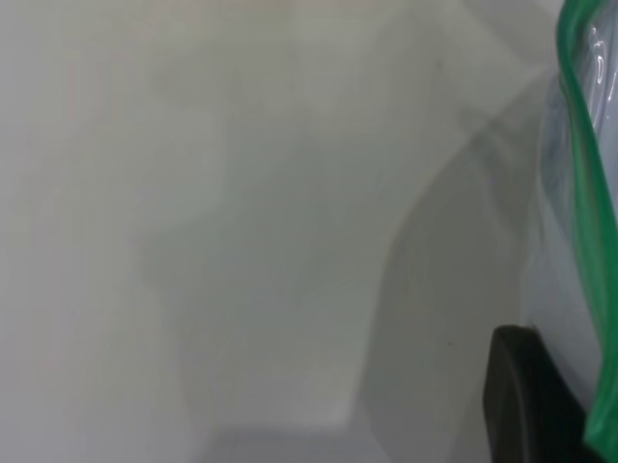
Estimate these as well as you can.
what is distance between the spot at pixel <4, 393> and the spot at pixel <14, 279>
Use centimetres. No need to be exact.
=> 5 centimetres
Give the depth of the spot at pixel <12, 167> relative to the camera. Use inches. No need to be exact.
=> 11 inches
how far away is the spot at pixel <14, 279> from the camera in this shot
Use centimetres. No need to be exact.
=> 27 centimetres
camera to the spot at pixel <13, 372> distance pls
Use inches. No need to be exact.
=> 10 inches
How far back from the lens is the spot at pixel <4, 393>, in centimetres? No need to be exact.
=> 25 centimetres
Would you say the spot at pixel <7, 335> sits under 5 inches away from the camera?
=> no
